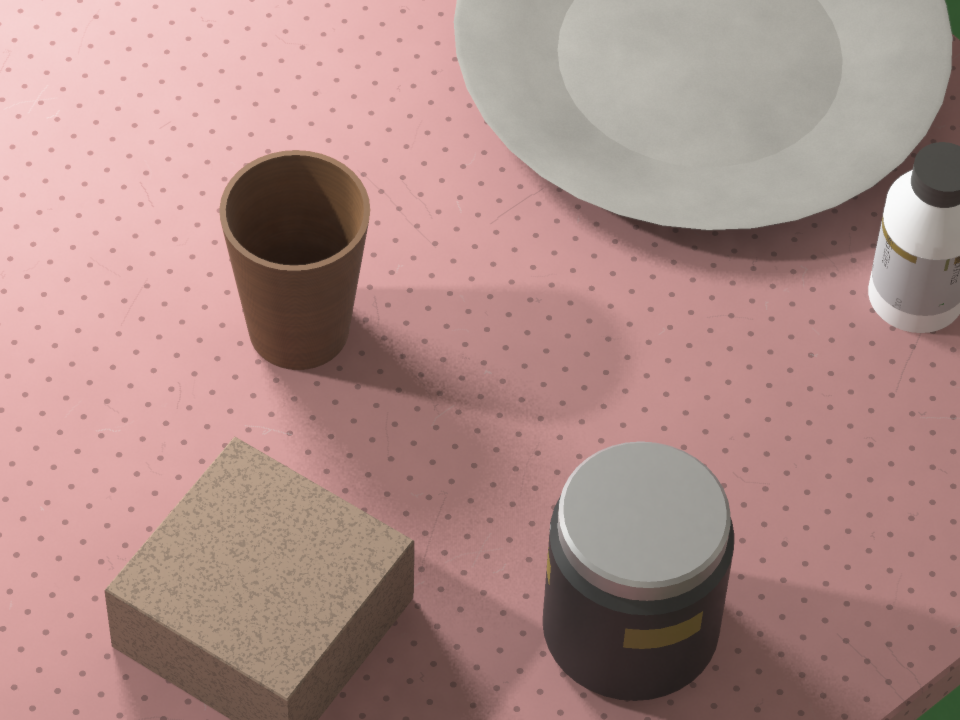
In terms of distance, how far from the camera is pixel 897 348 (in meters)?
1.67

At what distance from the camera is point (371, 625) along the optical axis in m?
1.54

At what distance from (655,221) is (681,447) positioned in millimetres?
122

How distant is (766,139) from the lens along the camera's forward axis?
1738mm

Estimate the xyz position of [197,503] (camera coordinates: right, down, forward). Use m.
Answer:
(-0.130, 0.066, 1.546)

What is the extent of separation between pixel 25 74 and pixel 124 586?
354 mm

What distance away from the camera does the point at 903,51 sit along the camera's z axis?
5.775 ft

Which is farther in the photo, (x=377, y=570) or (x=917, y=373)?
(x=917, y=373)

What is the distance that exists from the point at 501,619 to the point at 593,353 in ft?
0.52

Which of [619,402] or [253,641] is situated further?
[619,402]

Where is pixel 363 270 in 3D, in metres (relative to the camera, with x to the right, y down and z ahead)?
(-0.059, -0.045, 1.689)

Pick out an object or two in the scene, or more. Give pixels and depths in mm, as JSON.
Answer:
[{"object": "box", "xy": [260, 590], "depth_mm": 1521}, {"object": "cup", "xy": [296, 229], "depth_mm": 1645}]

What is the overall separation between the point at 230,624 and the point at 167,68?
1.225ft

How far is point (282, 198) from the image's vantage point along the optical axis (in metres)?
1.63

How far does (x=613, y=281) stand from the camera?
1.69 m

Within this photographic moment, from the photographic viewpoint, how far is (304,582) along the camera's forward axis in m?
1.52

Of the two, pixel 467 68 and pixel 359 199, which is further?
pixel 467 68

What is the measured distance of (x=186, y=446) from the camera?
162.7 cm
